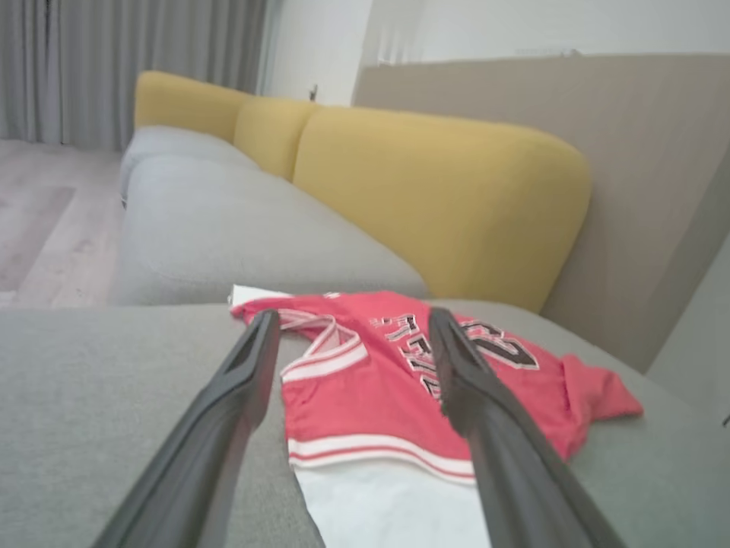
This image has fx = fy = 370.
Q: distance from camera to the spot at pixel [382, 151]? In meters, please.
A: 1.068
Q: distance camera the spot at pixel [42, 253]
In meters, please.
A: 1.149
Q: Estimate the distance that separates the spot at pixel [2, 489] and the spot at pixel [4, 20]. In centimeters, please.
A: 363.7
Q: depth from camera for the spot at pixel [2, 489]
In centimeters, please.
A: 16.1
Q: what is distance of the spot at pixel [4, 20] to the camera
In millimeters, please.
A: 2345
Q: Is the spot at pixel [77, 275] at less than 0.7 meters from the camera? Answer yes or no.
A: no
